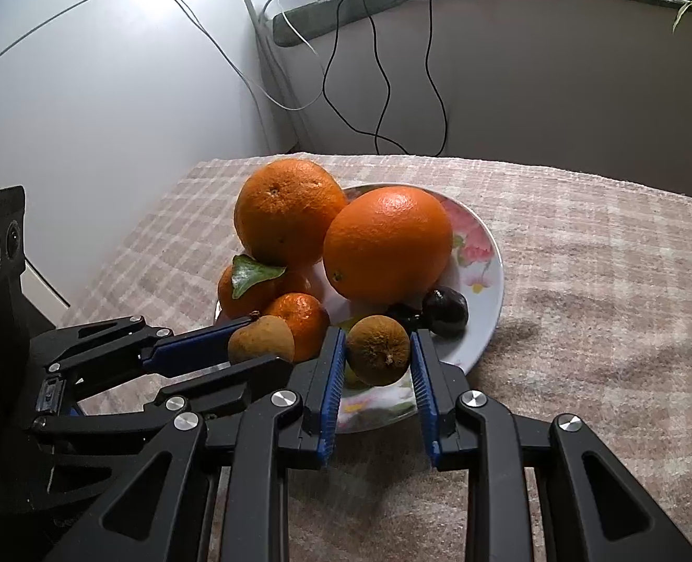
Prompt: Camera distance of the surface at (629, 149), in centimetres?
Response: The range from the camera to the surface at (629, 149) is 35.3 cm.

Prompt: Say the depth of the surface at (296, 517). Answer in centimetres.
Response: The surface at (296, 517) appears at a camera distance of 12.8 cm.

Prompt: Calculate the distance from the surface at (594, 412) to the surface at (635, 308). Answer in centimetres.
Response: In the real scene, the surface at (594, 412) and the surface at (635, 308) are separated by 7.5 cm, point to point.

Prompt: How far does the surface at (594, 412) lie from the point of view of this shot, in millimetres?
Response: The range from the camera to the surface at (594, 412) is 115 mm.

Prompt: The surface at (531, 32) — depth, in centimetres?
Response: Seen from the camera, the surface at (531, 32) lies at a depth of 31.2 cm.

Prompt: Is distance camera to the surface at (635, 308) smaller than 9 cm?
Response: No.

